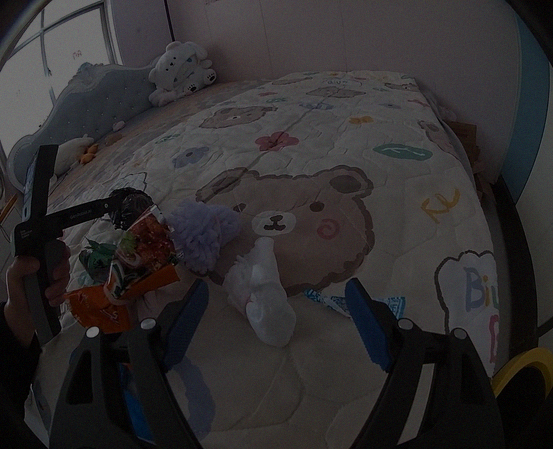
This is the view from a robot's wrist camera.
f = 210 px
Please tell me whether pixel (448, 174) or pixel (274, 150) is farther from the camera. pixel (274, 150)
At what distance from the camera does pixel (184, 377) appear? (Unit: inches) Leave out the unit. 4.6
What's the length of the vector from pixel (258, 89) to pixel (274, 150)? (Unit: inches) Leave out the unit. 32.5
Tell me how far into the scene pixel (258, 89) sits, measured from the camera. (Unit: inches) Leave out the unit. 36.9
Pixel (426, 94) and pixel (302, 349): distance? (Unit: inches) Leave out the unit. 46.7
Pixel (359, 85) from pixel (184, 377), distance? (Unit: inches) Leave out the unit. 43.0
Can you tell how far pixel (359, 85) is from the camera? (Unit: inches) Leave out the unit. 30.4
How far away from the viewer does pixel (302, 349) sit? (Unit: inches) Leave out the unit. 5.0
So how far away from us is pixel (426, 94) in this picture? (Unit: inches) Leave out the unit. 27.9
